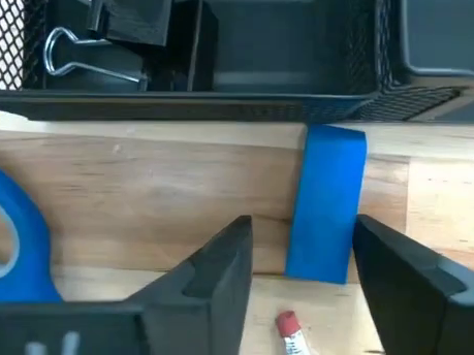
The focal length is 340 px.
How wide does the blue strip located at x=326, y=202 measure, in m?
I'd estimate 0.02 m.
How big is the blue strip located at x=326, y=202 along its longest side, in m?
Approximately 0.05 m.
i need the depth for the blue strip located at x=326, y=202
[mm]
Close to 106 mm.
